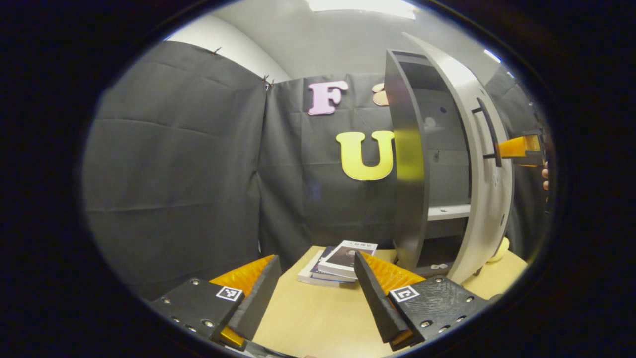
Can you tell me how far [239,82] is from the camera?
0.847 m

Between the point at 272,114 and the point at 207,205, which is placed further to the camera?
the point at 272,114

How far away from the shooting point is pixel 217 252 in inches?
25.19

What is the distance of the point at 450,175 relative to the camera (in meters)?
0.546

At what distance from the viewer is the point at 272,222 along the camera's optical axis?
41.18 inches

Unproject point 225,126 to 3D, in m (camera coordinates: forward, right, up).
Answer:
(0.774, -0.535, 0.357)

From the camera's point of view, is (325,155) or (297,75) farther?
(297,75)

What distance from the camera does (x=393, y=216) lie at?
0.875 metres

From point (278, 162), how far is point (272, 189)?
0.677 feet

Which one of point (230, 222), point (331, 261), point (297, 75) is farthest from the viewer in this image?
point (297, 75)

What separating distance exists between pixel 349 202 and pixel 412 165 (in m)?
0.557

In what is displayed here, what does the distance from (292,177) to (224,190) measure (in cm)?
43.9

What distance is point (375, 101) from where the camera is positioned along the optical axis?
921mm

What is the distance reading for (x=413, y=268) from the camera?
1.127 feet

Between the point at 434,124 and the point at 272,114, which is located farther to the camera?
the point at 272,114

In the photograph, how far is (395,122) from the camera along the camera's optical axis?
1.934 feet

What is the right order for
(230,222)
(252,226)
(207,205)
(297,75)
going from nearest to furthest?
(207,205)
(230,222)
(252,226)
(297,75)

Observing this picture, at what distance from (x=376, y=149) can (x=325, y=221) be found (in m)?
0.600

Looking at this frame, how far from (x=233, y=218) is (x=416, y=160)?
908mm

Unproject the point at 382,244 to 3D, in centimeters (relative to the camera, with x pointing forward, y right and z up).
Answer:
(89.5, 43.5, -47.8)

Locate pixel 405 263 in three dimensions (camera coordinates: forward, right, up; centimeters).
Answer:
(39.7, 29.8, -31.7)

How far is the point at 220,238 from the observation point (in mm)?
683

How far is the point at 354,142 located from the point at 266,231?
3.015 ft
